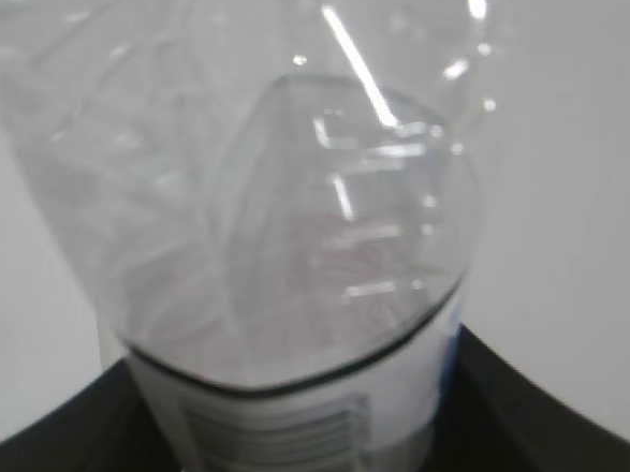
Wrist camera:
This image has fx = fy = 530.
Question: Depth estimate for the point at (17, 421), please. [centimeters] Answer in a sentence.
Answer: From the viewpoint of this photo, the point at (17, 421) is 33.8 cm away.

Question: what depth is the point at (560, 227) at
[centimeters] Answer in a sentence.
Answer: The point at (560, 227) appears at a camera distance of 31.4 cm.

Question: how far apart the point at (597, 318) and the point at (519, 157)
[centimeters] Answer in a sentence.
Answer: The distance from the point at (597, 318) to the point at (519, 157) is 10.3 cm.

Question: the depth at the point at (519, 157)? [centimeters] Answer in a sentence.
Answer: The range from the camera to the point at (519, 157) is 32.7 cm.

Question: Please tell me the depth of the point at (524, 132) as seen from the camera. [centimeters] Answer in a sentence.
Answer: The distance between the camera and the point at (524, 132) comes out to 33.1 cm.

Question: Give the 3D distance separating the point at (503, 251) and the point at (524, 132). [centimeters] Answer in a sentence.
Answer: The distance separating the point at (503, 251) and the point at (524, 132) is roughly 7.8 cm.

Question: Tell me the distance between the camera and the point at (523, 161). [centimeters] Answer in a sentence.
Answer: Relative to the camera, the point at (523, 161) sits at a depth of 32.6 cm.

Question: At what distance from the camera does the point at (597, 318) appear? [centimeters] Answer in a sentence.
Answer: The range from the camera to the point at (597, 318) is 30.2 cm.

